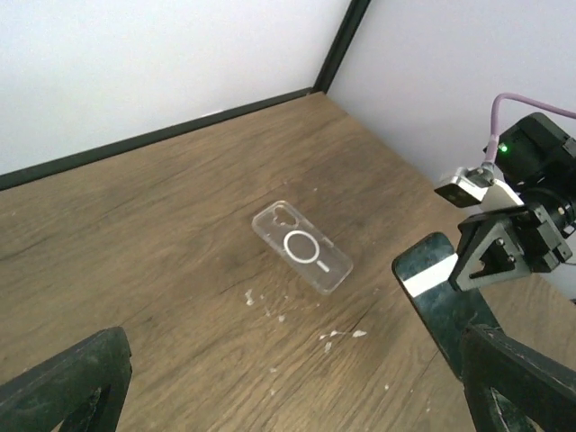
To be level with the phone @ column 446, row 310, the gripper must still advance 22 centimetres.
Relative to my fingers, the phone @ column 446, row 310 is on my right.
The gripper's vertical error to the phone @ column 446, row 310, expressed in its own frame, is 17 centimetres down.
